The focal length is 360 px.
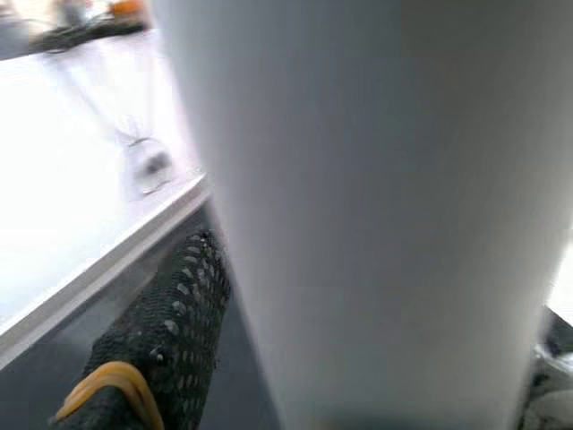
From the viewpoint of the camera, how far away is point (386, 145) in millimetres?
42

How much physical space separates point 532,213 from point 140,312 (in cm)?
6.1

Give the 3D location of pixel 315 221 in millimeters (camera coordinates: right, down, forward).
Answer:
(4, 1, 48)

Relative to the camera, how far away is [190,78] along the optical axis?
0.048m

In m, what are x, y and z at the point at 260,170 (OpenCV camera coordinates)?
(-0.004, -0.005, 0.047)

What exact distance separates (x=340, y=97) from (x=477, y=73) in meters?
0.015

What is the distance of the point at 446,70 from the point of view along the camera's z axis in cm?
3.8

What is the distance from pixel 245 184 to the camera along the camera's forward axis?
0.164 ft

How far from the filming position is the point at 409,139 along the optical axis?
0.041 m

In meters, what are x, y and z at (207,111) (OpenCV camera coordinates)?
(-0.011, -0.014, 0.048)

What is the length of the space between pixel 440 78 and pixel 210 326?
0.055 metres

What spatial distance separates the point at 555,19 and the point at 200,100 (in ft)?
0.134

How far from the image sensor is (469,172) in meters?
0.042

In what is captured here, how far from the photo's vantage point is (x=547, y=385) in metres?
0.064

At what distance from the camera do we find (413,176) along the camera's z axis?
43 mm

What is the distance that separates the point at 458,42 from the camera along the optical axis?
0.037m
